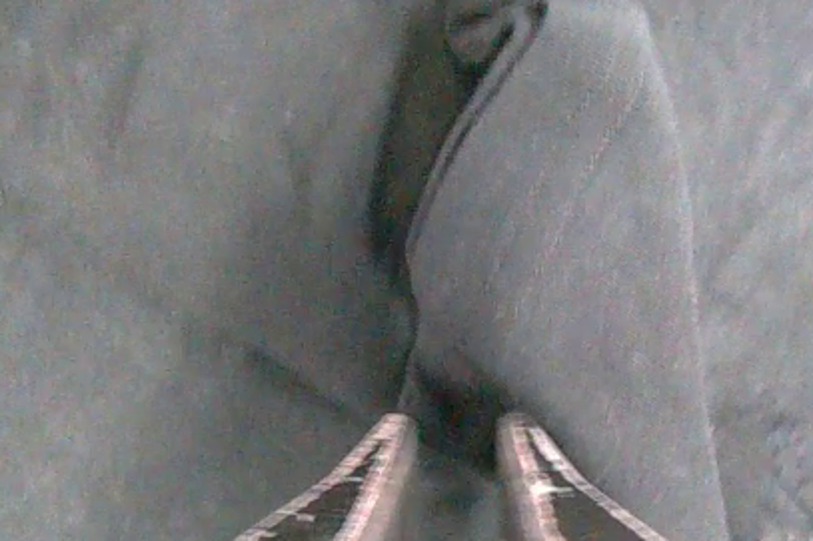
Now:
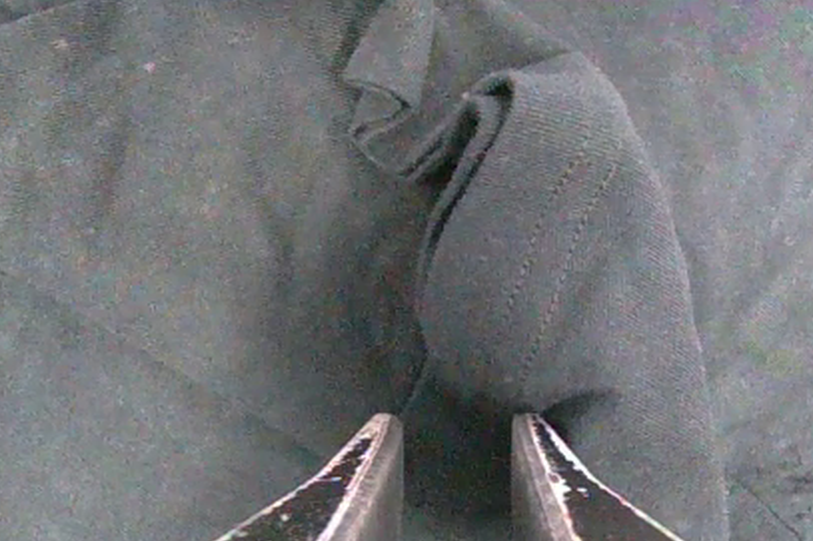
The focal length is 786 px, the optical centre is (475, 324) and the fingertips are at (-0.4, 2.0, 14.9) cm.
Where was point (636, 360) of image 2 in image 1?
[636, 296]
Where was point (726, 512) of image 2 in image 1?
[712, 453]
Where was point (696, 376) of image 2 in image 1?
[687, 318]
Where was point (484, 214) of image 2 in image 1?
[499, 140]
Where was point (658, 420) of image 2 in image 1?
[652, 364]
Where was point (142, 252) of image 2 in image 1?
[156, 169]
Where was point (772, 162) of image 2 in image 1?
[746, 123]
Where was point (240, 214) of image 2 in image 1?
[260, 137]
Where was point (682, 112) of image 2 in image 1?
[671, 64]
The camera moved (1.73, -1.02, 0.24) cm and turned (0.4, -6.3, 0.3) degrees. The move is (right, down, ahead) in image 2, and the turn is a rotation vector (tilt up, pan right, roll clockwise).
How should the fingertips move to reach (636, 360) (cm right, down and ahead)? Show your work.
Match in image 1: (636, 296)
Lens distortion: small
Without the rotation = (636, 296) rotated by (-0.4, 6.3, -0.3) degrees = (728, 300)
Disparity in x = 728 - 636 = 92 px
Pixels from centre = 728 - 475 = 253 px
Depth = (focal length · move right - pixels from centre · move ahead) / disparity = (786 · 1.73 - 253 · 0.24) / 92 = (1359.78 - 60.72) / 92 = 1299.06 / 92 = 14.1 cm
Right of the camera = (x - centre x) · depth / focal length = (636 - 475) · 14.1 / 786 = 2.9 cm
Down from the camera = (y - centre y) · depth / focal length = (360 - 324) · 14.1 / 786 = 0.6 cm
From the fingertips = (right, down, depth) - fingertips = (2.9, 0.6, 14.1) - (-0.4, 2.0, 14.9) = (3.3, -1.4, -0.8) cm
Between the fingers? maybe
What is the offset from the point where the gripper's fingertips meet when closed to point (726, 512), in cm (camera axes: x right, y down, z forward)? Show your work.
Match in image 1: (712, 453)
Lens distortion: small
Without the rotation = (712, 453) rotated by (-0.4, 6.3, -0.3) degrees = (811, 463)
Disparity in x = 811 - 726 = 85 px
Pixels from centre = 811 - 475 = 336 px
Depth = (focal length · move right - pixels from centre · move ahead) / disparity = (786 · 1.73 - 336 · 0.24) / 85 = (1359.78 - 80.64) / 85 = 1279.14 / 85 = 15.0 cm
Right of the camera = (x - centre x) · depth / focal length = (726 - 475) · 15.0 / 786 = 4.8 cm
Down from the camera = (y - centre y) · depth / focal length = (512 - 324) · 15.0 / 786 = 3.6 cm
From the fingertips = (right, down, depth) - fingertips = (4.8, 3.6, 15.0) - (-0.4, 2.0, 14.9) = (5.2, 1.6, 0.1) cm
Between the fingers? no
